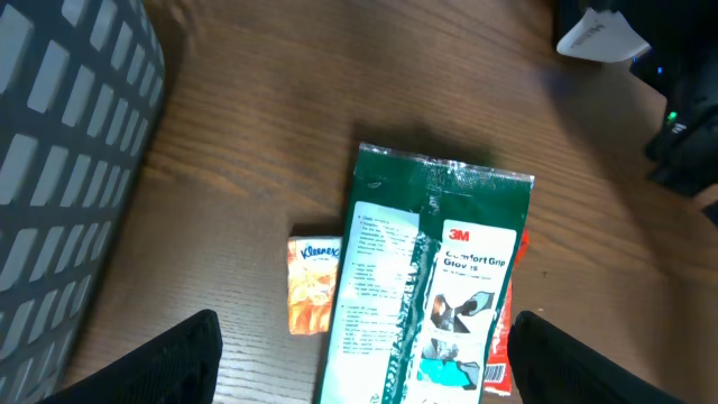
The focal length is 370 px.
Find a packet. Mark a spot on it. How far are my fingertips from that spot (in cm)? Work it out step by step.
Where the fingertips would meet: at (358, 331), depth: about 9.5 cm
Packet: at (440, 209), depth: about 28.2 cm
Ahead = object depth - fingertip depth = 28.2 - 9.5 = 18.7 cm
Right of the fingertips: about 6.2 cm
Down from the fingertips: about -2.8 cm
Straight-line distance = sqrt(ahead^2 + right^2 + down^2) = sqrt(18.7^2 + 6.2^2 + (-2.8)^2) = 19.9 cm
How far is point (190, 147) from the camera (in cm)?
29.8
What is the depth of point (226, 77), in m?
0.307
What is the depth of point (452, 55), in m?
0.351
